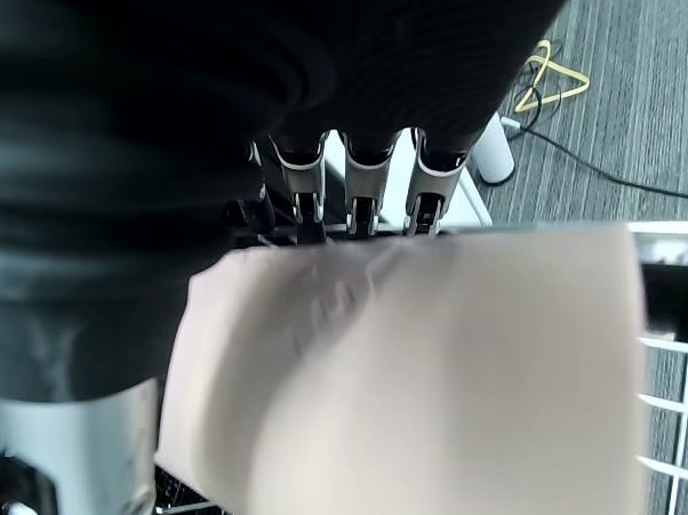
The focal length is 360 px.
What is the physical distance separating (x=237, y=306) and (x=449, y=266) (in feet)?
0.214

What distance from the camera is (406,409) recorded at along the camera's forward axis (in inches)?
3.31

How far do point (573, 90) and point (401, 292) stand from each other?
78.7 centimetres

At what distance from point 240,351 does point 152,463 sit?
44mm

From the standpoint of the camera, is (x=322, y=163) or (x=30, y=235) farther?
(x=322, y=163)

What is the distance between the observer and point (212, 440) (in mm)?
94

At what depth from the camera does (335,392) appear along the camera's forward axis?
9.1cm

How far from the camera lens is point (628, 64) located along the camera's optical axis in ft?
2.162

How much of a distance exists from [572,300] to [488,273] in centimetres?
1.9

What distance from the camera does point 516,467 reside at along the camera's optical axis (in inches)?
2.82

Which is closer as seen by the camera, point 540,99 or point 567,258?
point 567,258

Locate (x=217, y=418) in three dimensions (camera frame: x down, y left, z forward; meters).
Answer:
(0.046, 0.036, 0.098)

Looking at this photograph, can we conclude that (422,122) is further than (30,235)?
Yes

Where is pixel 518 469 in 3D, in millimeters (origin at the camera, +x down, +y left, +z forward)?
(43, -35, 71)

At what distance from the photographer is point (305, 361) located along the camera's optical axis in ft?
0.319

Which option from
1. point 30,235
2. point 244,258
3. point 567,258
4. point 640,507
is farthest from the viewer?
point 244,258

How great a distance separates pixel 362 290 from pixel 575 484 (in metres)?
0.062

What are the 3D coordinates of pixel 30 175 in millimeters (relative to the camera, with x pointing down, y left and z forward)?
(-8, 32, 36)

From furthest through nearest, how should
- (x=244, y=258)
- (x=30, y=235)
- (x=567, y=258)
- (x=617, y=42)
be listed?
(x=617, y=42) > (x=244, y=258) > (x=567, y=258) > (x=30, y=235)

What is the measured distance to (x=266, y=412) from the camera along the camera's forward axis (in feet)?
0.309

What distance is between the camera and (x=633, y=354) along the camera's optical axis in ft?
0.252

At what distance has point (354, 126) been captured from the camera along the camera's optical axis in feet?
0.224

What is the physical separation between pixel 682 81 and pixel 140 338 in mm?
849
